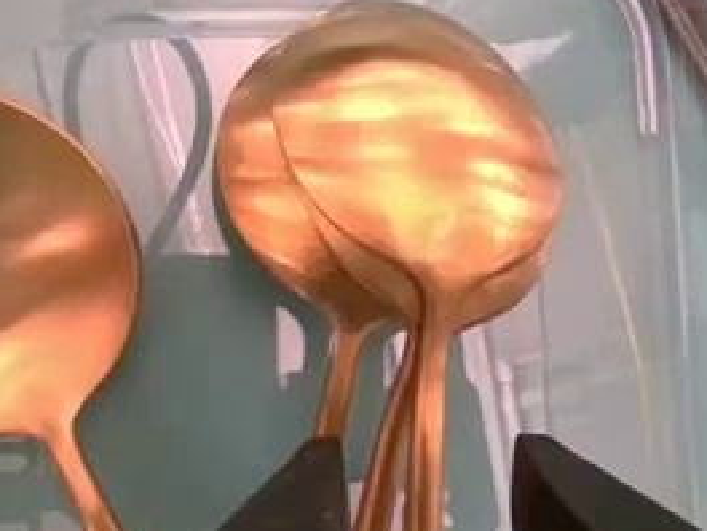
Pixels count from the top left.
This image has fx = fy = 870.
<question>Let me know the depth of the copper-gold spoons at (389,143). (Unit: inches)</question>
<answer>Maybe 5.4 in.</answer>
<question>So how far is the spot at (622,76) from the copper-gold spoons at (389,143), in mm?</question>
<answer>Roughly 58 mm.</answer>
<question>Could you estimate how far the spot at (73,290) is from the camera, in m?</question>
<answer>0.131 m.</answer>
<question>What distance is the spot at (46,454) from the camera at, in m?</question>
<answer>It's about 0.140 m away.</answer>
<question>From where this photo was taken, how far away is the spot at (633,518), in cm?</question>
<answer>Estimated at 8.1 cm.</answer>
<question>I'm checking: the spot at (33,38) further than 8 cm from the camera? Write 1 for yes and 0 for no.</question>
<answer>1</answer>
